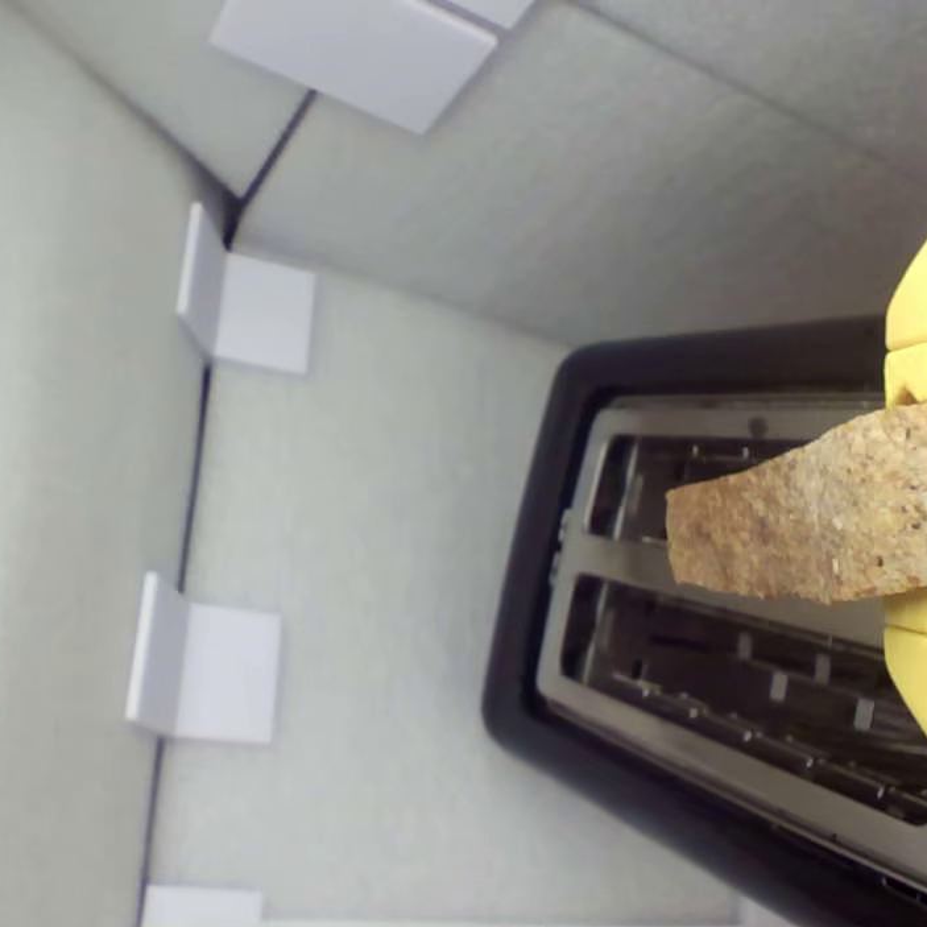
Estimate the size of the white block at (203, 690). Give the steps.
Actual span ≈ 6.9 cm
Edges: (197, 739), (214, 606)
Span in the image = √((214 − 197)² + (739 − 606)²) = 134 px
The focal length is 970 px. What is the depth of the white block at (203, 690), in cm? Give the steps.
Distance = focal length × actual span / span in the image = 970 × 6.9 / 134 = 49.9 cm
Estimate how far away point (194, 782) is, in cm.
50.7
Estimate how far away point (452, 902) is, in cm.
55.5
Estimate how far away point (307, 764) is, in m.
0.532
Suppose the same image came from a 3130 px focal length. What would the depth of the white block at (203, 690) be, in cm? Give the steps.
Distance = focal length × actual span / span in the image = 3130 × 6.9 / 134 = 161.2 cm
